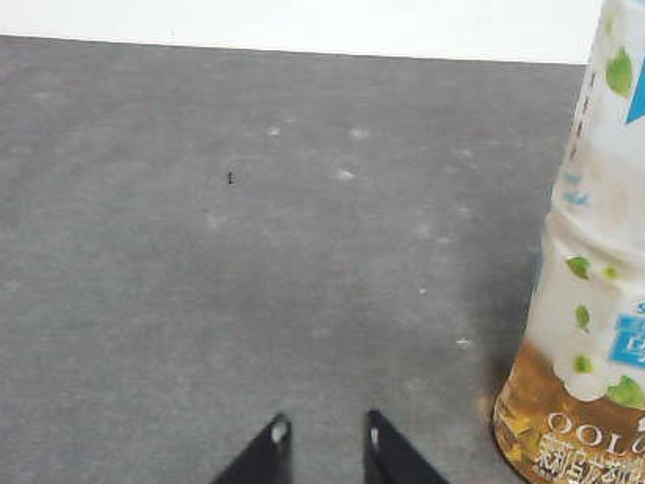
Find the depth of the point at (239, 140).
Roughly 0.524 metres.

Find the depth of the point at (474, 261).
Roughly 0.400 metres.

Find the depth of the point at (415, 189).
Roughly 0.472 metres.

Find the depth of the point at (437, 407).
Roughly 0.298 metres.

Find the depth of the point at (149, 414).
Roughly 0.284 metres.

Find the depth of the point at (438, 167).
Roughly 0.504 metres.

How far is the point at (327, 173) from me, looking through this camera?
Roughly 0.486 metres.

Length of the straight line joining the point at (415, 189) and the point at (239, 140)?
Roughly 0.139 metres.

